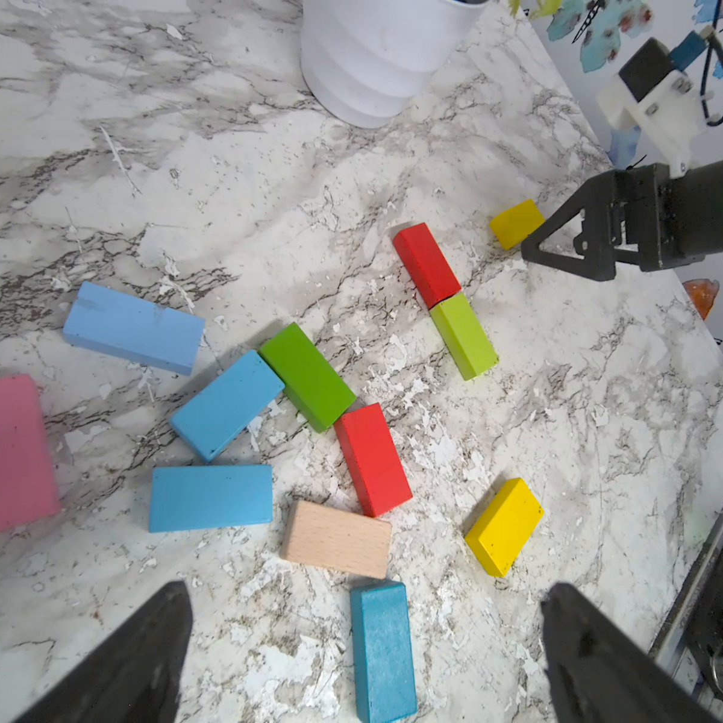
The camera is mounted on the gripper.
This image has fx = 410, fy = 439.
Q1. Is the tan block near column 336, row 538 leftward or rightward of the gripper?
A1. left

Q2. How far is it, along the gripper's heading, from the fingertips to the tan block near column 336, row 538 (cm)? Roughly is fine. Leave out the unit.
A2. 10

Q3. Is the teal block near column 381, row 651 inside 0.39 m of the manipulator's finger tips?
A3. Yep.

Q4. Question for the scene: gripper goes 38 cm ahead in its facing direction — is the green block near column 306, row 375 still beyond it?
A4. Nope.

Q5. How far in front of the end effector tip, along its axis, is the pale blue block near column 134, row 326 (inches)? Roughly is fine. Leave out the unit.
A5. 5

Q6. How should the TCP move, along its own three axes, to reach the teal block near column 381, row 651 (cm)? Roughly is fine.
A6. 1 to the right, 14 down, 7 forward

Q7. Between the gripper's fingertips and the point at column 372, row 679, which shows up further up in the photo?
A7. The gripper's fingertips.

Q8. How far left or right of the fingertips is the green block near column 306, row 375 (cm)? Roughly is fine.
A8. 3 to the left

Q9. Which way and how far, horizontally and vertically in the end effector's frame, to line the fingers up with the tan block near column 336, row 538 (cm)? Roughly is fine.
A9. 2 to the left, 9 down

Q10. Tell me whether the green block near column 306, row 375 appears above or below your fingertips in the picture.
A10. Above.

